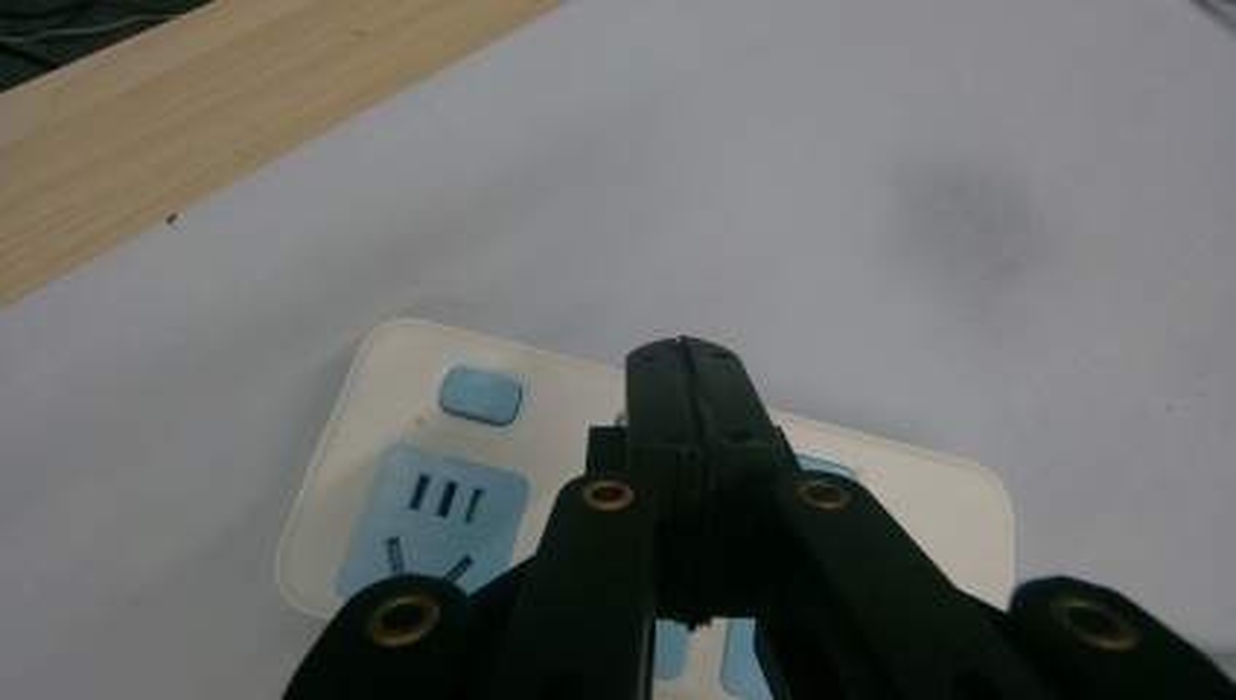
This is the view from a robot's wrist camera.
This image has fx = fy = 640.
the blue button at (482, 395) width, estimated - 1.1 cm
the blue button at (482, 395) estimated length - 1.9 cm
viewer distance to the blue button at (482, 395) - 15.1 cm
